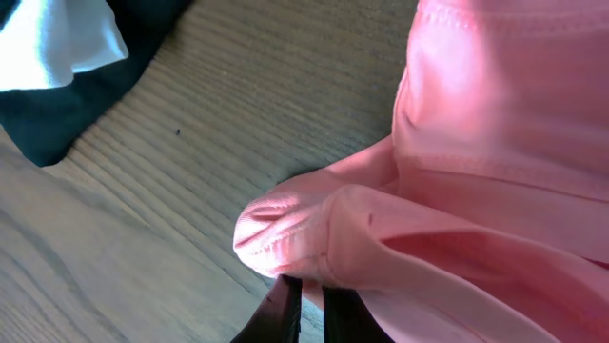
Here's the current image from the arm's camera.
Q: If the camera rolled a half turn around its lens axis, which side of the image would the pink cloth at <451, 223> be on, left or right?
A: Left
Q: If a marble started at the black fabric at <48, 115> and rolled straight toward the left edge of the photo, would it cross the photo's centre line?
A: No
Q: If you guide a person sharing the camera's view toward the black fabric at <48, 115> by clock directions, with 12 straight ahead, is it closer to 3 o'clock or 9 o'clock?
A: 9 o'clock
